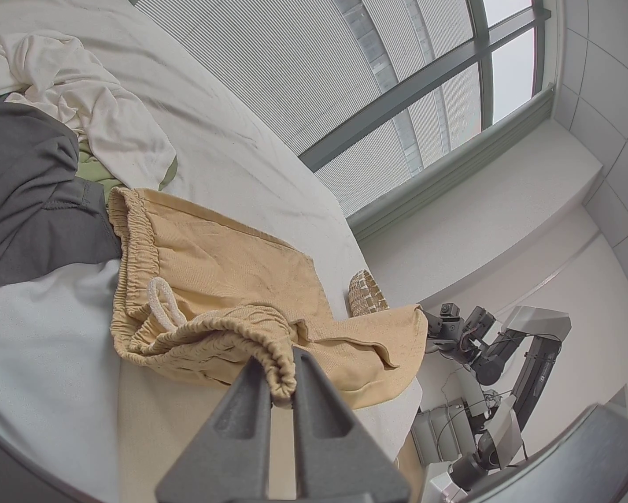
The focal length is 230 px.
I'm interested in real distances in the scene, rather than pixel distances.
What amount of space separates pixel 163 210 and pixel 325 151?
1389 mm

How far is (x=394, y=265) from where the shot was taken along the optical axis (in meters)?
2.132

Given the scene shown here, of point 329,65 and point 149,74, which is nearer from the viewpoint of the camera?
point 149,74

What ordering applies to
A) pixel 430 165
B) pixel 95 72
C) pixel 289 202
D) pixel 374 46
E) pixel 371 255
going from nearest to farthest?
pixel 95 72, pixel 289 202, pixel 374 46, pixel 430 165, pixel 371 255

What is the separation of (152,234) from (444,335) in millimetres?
554

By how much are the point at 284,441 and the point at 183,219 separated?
12.29 inches

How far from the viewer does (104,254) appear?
141 mm

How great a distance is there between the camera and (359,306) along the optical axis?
63.1 centimetres

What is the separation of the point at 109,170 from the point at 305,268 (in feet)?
1.434

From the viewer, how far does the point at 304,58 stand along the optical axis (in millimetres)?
963

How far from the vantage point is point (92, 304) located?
0.414 ft

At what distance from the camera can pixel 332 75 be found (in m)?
1.095

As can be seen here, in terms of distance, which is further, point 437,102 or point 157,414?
point 437,102

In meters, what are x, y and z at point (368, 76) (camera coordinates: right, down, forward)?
(0.374, -1.052, 1.162)

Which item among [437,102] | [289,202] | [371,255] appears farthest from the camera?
[371,255]

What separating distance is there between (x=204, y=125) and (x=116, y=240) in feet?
1.343

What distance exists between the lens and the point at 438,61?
1152 millimetres

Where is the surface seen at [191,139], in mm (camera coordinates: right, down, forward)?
(-237, -220, 375)

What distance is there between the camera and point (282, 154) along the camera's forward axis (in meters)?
0.991

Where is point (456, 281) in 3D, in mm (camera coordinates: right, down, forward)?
(1255, 271, 1886)

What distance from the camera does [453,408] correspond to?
183.9cm

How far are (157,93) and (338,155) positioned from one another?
1289 mm

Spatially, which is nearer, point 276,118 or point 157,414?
point 157,414
